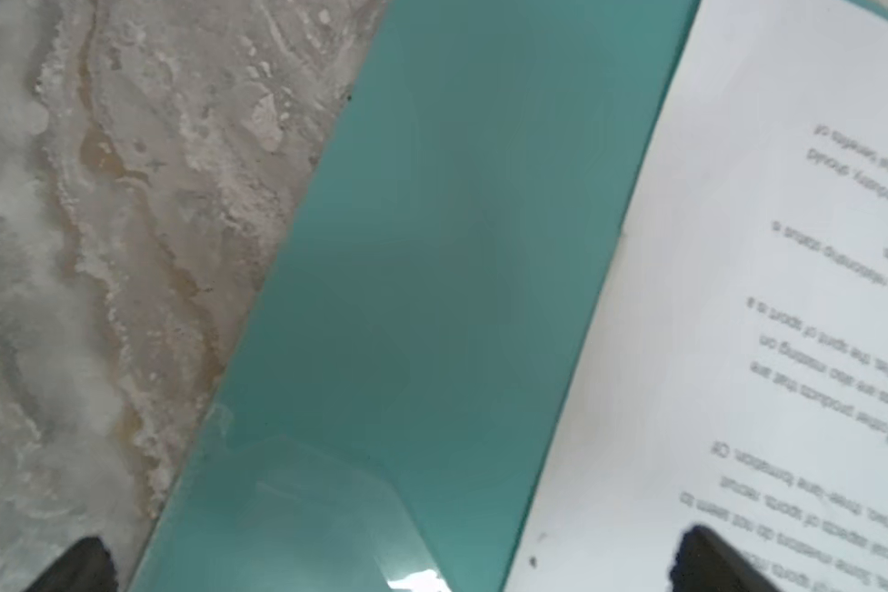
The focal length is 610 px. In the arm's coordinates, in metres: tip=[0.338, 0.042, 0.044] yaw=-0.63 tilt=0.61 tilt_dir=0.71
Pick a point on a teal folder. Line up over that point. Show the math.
Teal folder: at (394, 385)
Spot straight below the gripper: (360, 501)
Error right in the picture: about 0.007 m
Error up in the picture: about 0.023 m
Picture right, in the arm's axes = (cos(yaw), sin(yaw)) = (cos(-0.63), sin(-0.63)) = (0.808, -0.589)
Picture up, in the arm's axes = (-sin(yaw), cos(yaw)) = (0.589, 0.808)
Move = error right * picture right + error up * picture up = 0.007 * (0.808, -0.589) + 0.023 * (0.589, 0.808) = (0.019, 0.014) m
New position = tip + move = (0.338, 0.042) + (0.019, 0.014) = (0.357, 0.056) m
Distance to move = sqrt(0.019^2 + 0.014^2) = 0.024 m
Lined up before moving (within 0.02 m)? 0.024 >= 0.02, so no
